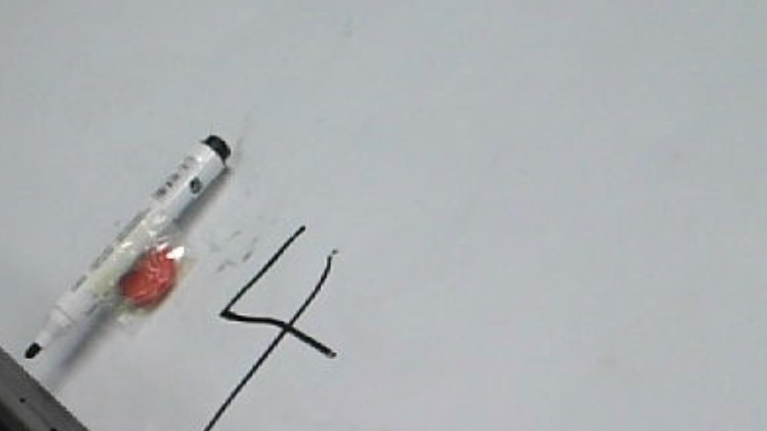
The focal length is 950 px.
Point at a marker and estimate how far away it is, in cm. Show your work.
Position in the image: (200, 167)
Edges: (31, 357), (224, 141)
Span in pixels = √((224 - 31)² + (357 - 141)²) = 290 px
Physical span ≈ 12.9 cm
Depth = focal length · physical span / span in pixels = 950 · 12.9 / 290 = 42.3 cm
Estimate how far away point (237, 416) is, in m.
0.371
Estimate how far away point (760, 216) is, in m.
0.301
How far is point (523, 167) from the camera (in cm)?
35.6
